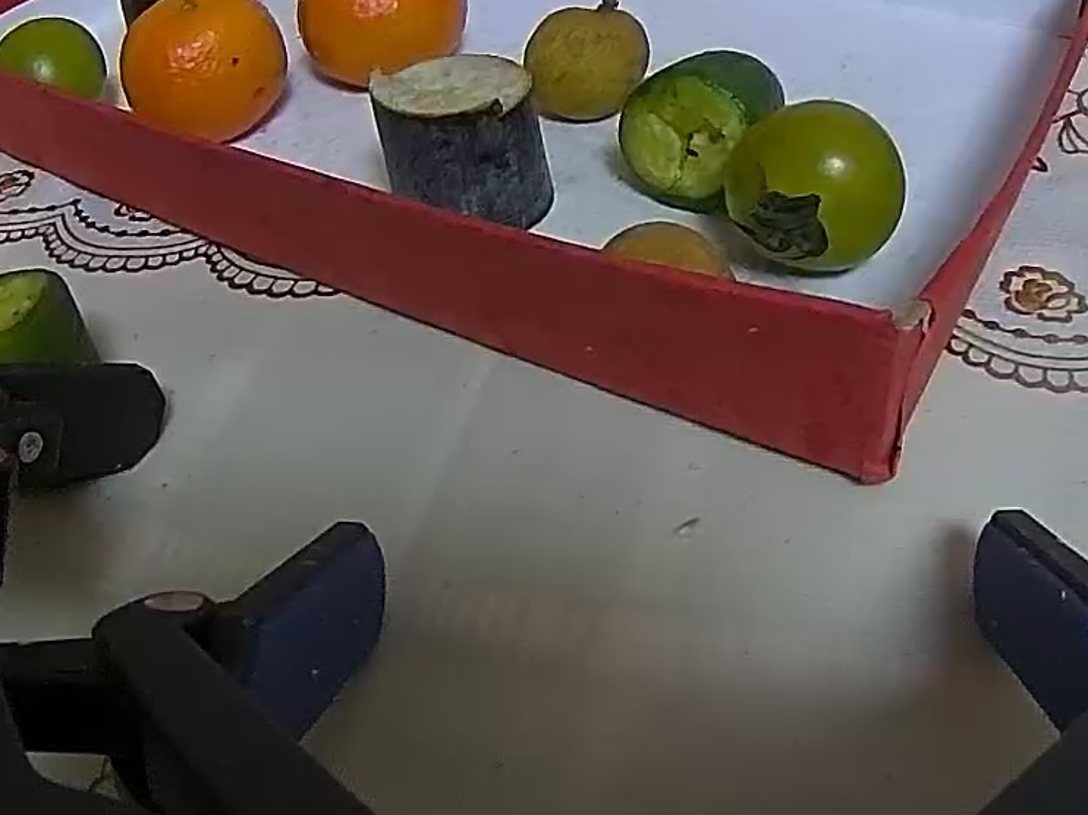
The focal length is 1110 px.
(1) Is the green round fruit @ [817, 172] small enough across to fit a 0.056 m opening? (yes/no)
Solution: yes
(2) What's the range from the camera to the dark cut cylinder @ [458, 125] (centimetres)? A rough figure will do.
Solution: roughly 21 cm
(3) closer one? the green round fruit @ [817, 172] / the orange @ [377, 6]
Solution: the green round fruit
